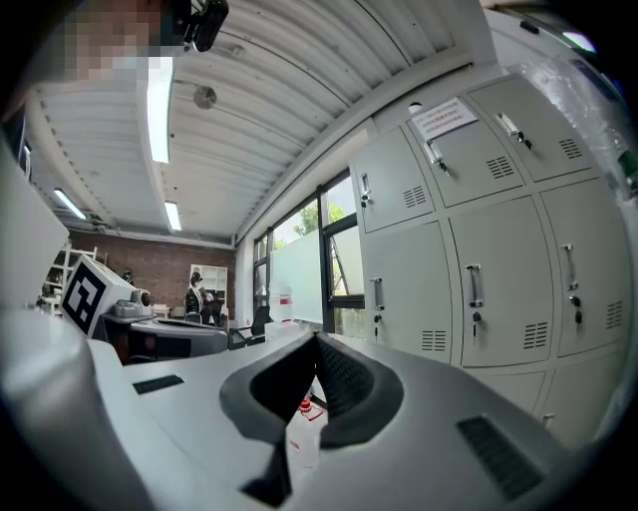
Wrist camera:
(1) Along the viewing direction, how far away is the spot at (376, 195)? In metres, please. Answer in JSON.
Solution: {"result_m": 0.544}
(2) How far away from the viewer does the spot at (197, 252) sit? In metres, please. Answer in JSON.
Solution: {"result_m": 3.330}
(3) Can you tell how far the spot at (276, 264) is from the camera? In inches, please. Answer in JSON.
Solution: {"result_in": 107.7}
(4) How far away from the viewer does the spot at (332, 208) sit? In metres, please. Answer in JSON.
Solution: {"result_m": 1.875}
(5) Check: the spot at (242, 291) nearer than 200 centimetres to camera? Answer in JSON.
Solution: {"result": false}
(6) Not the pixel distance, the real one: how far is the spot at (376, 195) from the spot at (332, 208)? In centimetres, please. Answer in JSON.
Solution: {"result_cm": 138.6}
